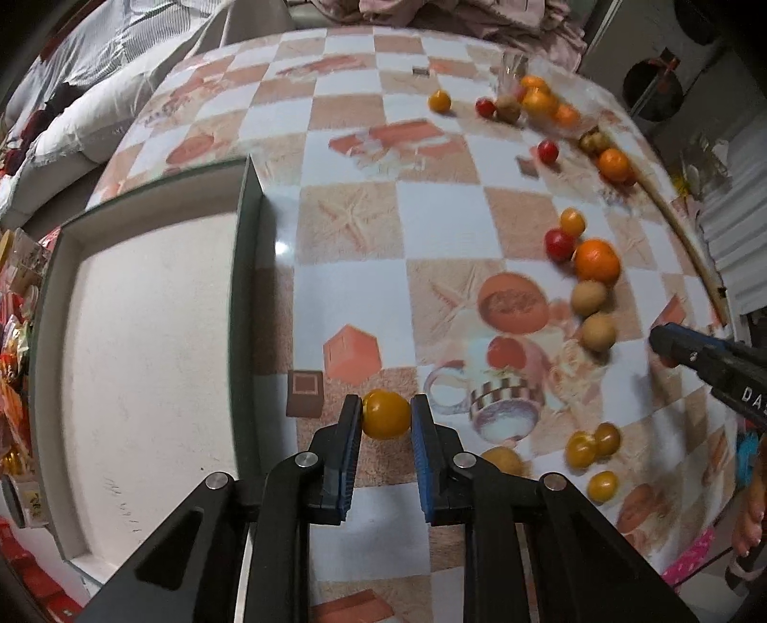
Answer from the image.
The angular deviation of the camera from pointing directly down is 18 deg.
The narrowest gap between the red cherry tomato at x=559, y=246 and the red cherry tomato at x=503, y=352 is 6.6 cm.
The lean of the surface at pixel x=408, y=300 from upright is 90 deg.
